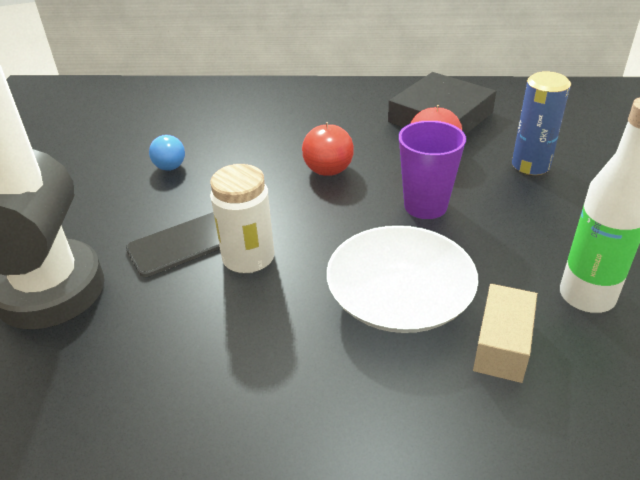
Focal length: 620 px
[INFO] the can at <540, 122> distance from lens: 81.3 cm
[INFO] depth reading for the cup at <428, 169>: 74.3 cm
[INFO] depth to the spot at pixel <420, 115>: 88.1 cm
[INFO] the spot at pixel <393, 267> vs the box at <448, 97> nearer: the spot at pixel <393, 267>
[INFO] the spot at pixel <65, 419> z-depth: 58.9 cm
